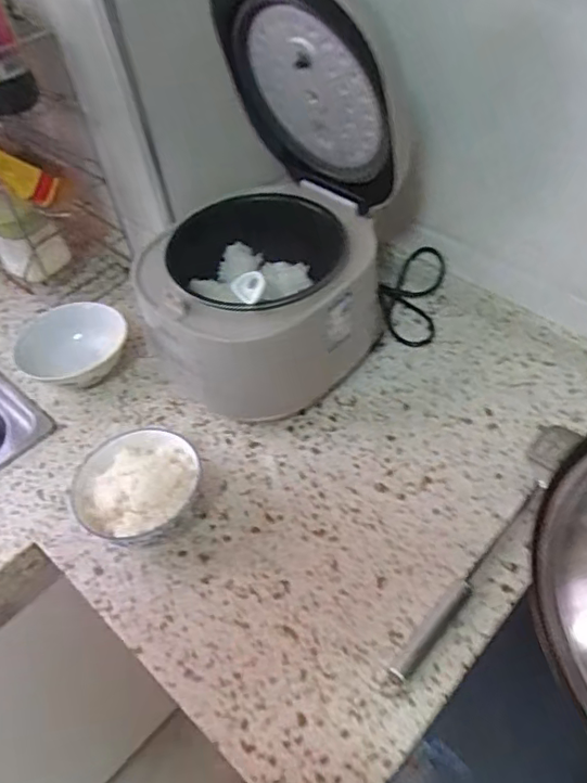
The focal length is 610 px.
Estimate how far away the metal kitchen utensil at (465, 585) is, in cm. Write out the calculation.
Edges: (540, 483), (393, 680)
Physical size ≈ 24.7 cm
Size in pixels = √((540 − 393)² + (680 − 483)²) = 246 px
Depth = focal length × physical size / size in pixels = 610 × 24.7 / 246 = 61.2 cm
